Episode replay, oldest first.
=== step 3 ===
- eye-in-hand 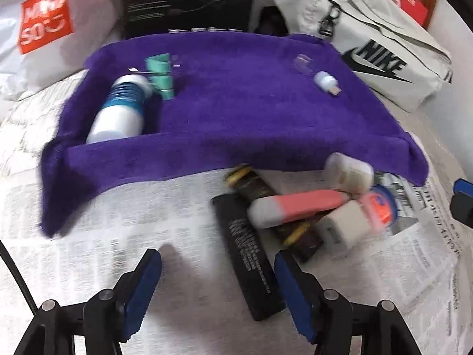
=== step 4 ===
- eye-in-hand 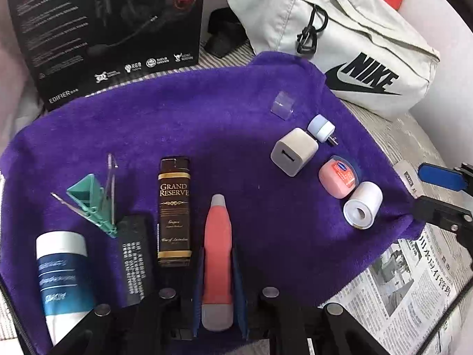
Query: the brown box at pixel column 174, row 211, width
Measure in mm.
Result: It's about 21 mm across.
